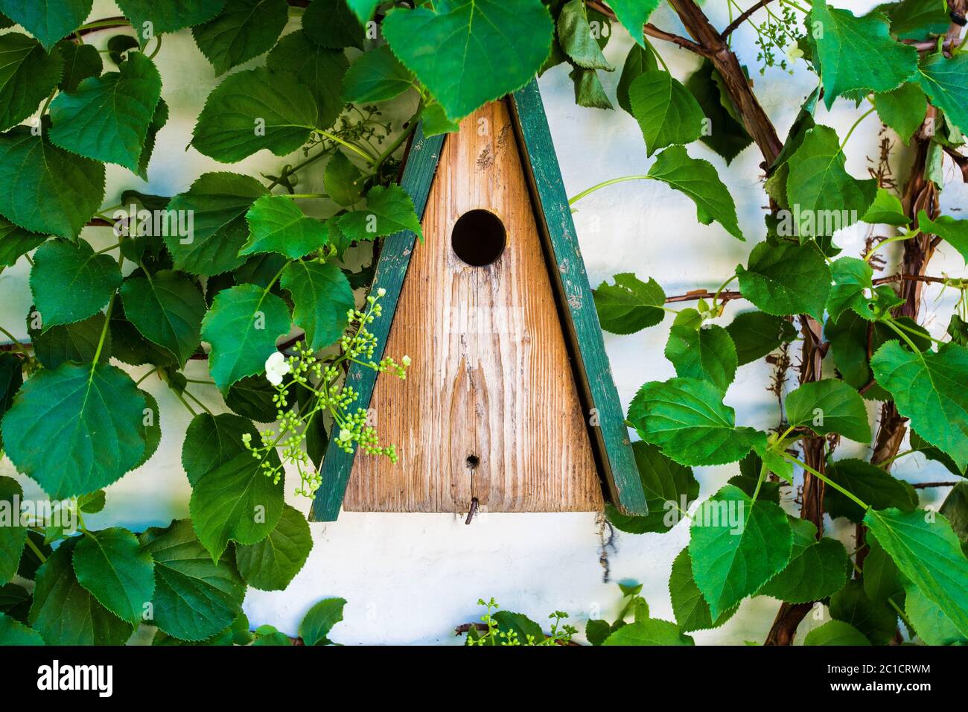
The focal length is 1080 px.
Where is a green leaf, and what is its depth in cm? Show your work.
Pixel: (690, 422)
Edge pixels: (633, 398), (751, 447)
Apparent span = sqrt((751 - 633)^2 + (447 - 398)^2) = 128 px
True span: about 7.9 cm
Distance = focal length * true span / apparent span = 1080 * 7.9 / 128 = 66.7 cm
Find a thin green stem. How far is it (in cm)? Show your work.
Pixel: (102, 336)
Edge pixels: (89, 382), (115, 292)
Apparent span = sqrt((115 - 89)^2 + (382 - 292)^2) = 94 px
True span: about 6.0 cm
Distance = focal length * true span / apparent span = 1080 * 6.0 / 94 = 68.9 cm
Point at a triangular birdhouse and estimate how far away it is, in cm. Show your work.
Pixel: (490, 341)
Edge pixels: (486, 508), (497, 100)
Apparent span = sqrt((497 - 486)^2 + (508 - 100)^2) = 408 px
True span: about 24.5 cm
Distance = focal length * true span / apparent span = 1080 * 24.5 / 408 = 64.9 cm
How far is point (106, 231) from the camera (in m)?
0.783
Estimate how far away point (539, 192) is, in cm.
62.4
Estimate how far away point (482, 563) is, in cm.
85.5
